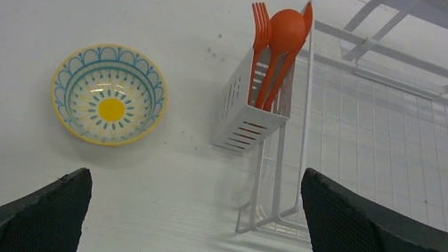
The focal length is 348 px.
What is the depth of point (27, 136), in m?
0.38
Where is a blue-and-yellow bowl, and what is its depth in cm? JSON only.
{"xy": [108, 94], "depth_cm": 41.4}
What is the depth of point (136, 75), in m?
0.41
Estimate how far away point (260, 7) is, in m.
0.35
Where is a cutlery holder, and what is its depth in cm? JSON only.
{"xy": [241, 110], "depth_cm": 34.7}
